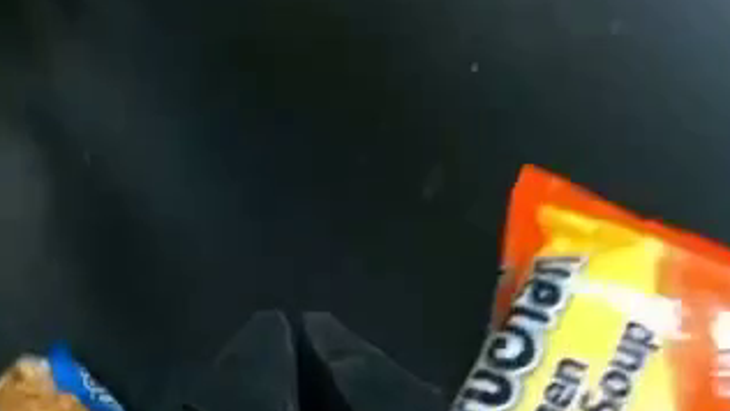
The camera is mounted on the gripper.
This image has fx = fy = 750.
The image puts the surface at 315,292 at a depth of 24.5 centimetres.
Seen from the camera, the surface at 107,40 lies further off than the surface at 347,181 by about 5.3 centimetres.
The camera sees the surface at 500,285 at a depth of 22.4 centimetres.
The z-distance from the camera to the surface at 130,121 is 29.2 centimetres.
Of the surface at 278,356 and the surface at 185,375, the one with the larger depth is the surface at 185,375.
